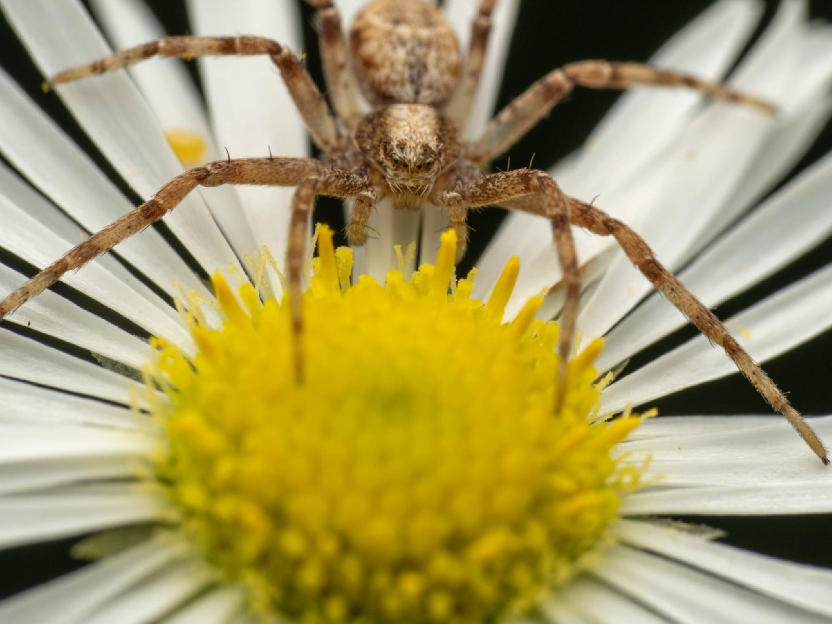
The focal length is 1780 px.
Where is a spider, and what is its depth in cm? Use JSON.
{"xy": [407, 142], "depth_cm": 2.5}
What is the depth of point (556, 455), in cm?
2.0
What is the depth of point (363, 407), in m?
0.020
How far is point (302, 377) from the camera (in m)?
0.020
